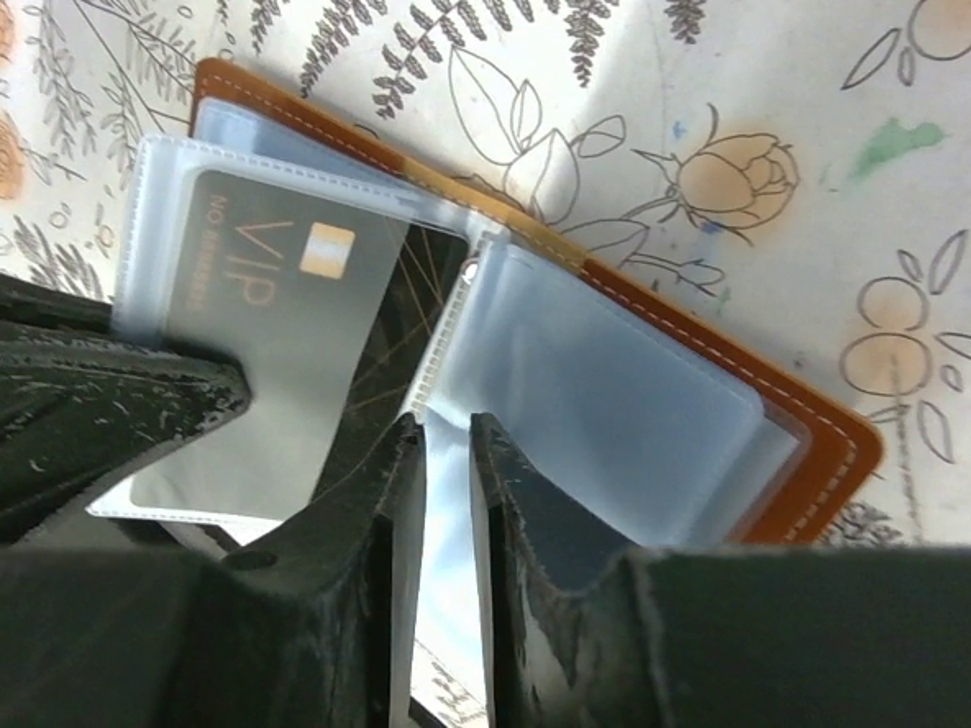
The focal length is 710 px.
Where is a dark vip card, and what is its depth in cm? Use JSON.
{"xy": [312, 277], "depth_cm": 14.0}
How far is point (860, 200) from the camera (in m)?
0.112
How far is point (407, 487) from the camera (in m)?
0.107
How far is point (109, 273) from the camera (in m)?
0.213
